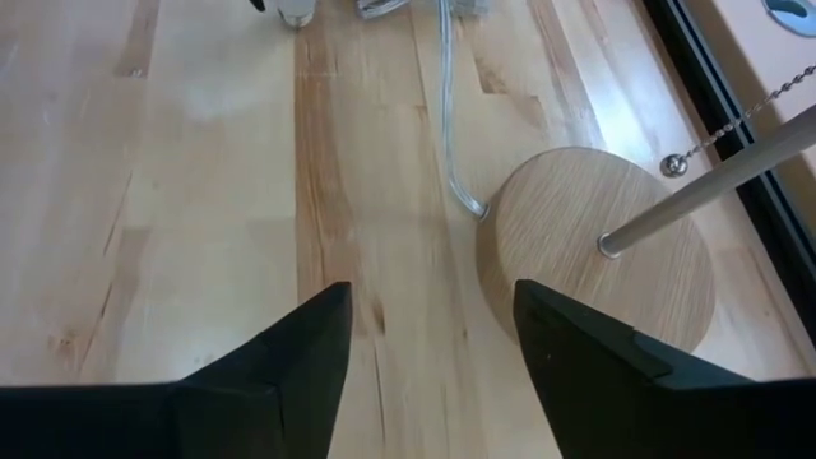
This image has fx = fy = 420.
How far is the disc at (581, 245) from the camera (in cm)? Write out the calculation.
Actual size ≈ 13.9 cm
Edges: (476, 240), (707, 253)
Size in the image = √((707 − 476)² + (253 − 240)²) = 231 px
Depth = focal length × actual size ÷ size in the image = 420 × 13.9 ÷ 231 = 25.3 cm
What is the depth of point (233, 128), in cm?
26.0
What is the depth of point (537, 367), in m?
0.093
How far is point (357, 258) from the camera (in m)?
0.241
